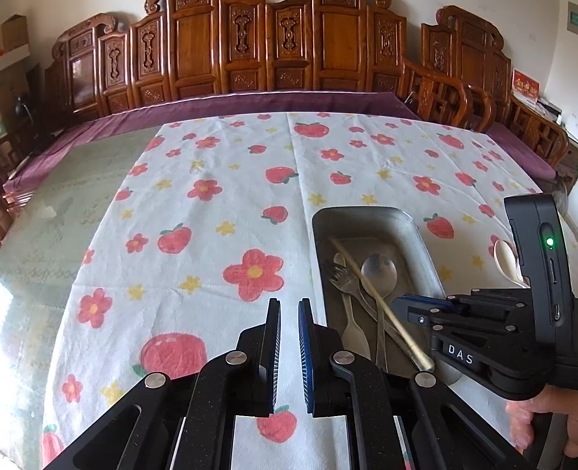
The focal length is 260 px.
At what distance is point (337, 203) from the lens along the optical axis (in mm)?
384

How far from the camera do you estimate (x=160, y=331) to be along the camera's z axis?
9.65 inches

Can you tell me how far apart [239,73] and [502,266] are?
4.156 ft

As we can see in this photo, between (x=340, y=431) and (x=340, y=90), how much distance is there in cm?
132.6

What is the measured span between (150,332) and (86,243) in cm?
21.2

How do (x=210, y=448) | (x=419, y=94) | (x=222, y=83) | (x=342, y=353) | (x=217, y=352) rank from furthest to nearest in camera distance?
(x=222, y=83)
(x=419, y=94)
(x=217, y=352)
(x=342, y=353)
(x=210, y=448)

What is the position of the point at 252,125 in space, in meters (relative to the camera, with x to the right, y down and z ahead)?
(-0.086, -0.255, 0.572)

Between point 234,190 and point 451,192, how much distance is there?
0.39m

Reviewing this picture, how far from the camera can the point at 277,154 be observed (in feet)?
1.57

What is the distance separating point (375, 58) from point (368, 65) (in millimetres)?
57

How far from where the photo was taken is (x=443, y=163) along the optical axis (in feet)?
1.60

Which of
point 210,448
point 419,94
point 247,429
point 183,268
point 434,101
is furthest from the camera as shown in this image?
point 419,94

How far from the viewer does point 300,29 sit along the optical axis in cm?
96.8

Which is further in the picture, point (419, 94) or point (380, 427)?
point (419, 94)

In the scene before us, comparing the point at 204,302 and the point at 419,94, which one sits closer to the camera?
the point at 204,302

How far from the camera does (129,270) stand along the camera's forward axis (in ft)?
0.97

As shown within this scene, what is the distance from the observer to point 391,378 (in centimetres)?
7.3

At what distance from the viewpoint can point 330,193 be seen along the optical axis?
0.40m

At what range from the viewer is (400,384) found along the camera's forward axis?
0.230 ft

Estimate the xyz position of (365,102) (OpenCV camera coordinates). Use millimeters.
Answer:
(335, -584, 1017)

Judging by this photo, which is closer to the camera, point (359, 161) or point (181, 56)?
point (359, 161)

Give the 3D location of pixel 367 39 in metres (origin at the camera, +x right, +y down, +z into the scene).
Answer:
(0.384, -0.964, 0.985)
